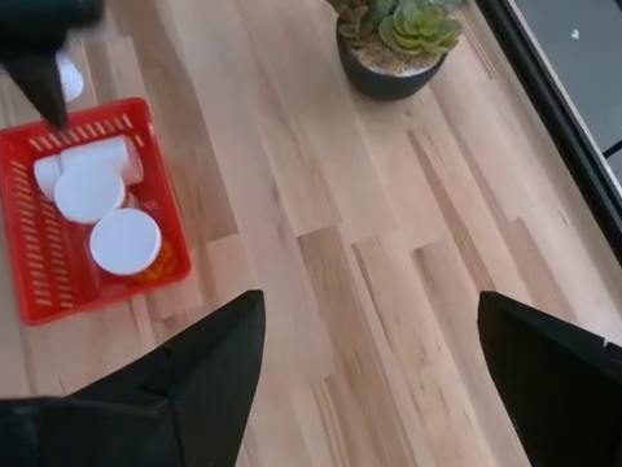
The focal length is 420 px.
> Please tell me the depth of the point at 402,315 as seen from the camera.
35.0 cm
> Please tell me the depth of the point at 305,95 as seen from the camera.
40.9 cm
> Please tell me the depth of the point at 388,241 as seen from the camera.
36.9 cm
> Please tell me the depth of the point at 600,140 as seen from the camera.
140.5 cm
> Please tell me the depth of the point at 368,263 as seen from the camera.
36.2 cm
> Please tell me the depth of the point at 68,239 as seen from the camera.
35.8 cm
